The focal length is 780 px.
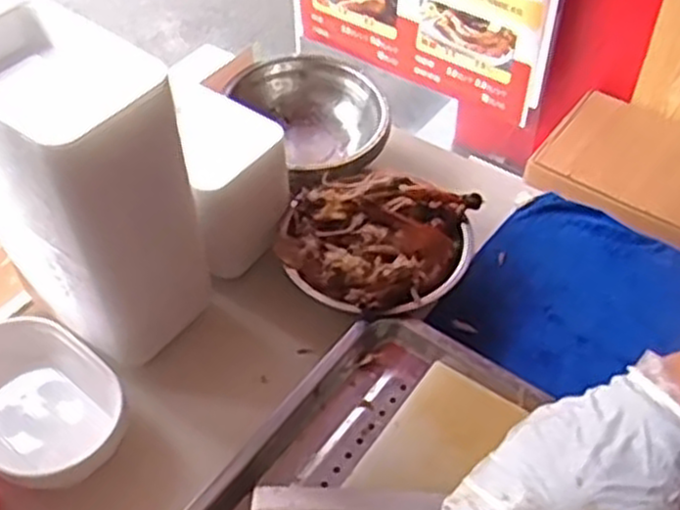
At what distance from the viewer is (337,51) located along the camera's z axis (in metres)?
2.082

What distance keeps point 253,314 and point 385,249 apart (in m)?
0.153

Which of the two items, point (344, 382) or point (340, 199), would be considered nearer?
point (344, 382)

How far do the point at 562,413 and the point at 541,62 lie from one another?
60.13 inches

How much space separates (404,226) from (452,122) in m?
1.355

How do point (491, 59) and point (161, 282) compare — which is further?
point (491, 59)

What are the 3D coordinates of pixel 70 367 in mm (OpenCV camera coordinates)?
(-246, 103, 734)

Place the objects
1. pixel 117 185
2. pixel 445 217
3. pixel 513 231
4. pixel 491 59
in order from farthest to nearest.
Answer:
pixel 491 59 > pixel 513 231 > pixel 445 217 > pixel 117 185

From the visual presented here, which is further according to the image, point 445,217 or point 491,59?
point 491,59

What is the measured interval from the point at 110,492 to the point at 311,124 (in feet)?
1.533

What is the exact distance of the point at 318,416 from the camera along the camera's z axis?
68.4cm

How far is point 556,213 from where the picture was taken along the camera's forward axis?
0.891 metres

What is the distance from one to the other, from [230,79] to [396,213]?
0.918 ft

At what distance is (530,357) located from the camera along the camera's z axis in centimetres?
78.3

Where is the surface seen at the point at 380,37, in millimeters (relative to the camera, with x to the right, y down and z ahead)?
(102, -546, 1956)

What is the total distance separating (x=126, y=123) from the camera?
0.567 metres

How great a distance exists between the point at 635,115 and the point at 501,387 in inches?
51.44

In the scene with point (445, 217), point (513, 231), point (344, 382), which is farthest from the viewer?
point (513, 231)

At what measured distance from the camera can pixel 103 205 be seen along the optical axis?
24.09 inches

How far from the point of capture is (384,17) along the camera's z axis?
1.906 metres

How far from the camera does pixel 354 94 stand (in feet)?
3.106

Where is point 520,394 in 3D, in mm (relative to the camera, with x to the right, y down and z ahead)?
(159, 122, 684)

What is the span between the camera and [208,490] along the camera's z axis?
63.3 centimetres
